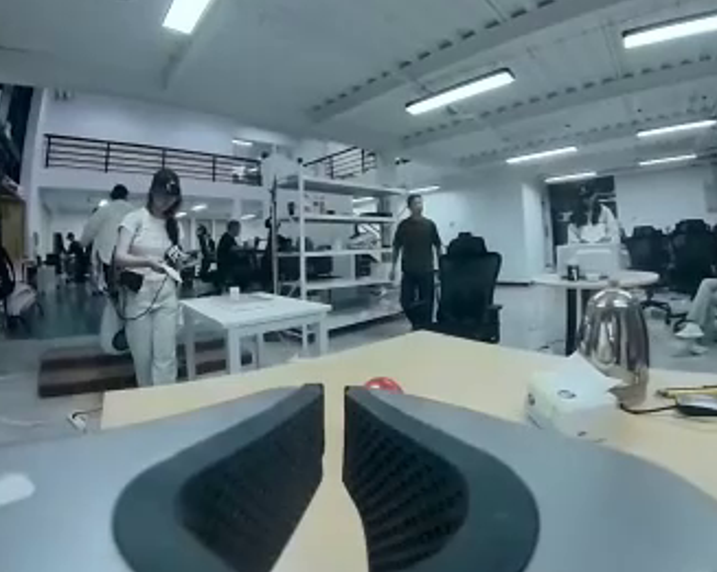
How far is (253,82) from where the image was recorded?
2952mm

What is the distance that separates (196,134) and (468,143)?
4.80 m

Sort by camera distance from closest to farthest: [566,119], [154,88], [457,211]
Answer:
[154,88] < [566,119] < [457,211]

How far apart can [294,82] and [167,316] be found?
2697mm

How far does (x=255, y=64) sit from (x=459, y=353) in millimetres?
3121

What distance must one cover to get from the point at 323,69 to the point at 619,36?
289.8cm

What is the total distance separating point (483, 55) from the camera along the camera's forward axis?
2.41 m

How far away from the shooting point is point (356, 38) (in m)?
2.33

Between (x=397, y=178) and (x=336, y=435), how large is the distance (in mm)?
4804

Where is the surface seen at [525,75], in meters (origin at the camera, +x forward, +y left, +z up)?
(2.952, -1.868, 2.215)

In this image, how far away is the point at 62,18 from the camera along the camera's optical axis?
142.6 centimetres

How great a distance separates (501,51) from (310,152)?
402.9cm

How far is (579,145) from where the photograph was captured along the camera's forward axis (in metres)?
4.38

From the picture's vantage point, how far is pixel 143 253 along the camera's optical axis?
174.8 centimetres

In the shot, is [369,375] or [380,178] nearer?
[369,375]

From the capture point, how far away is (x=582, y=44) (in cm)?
227.8

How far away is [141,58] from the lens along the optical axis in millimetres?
2189

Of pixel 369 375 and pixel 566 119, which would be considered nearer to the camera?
pixel 369 375

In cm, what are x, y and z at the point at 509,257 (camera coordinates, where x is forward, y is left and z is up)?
(503.4, -240.2, 39.9)

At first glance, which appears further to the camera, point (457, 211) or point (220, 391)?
point (457, 211)

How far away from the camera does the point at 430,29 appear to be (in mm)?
2216

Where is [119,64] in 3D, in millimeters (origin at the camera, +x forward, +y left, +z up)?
(2214, 2255, 1992)

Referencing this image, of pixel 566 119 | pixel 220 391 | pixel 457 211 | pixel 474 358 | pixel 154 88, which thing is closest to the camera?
pixel 220 391
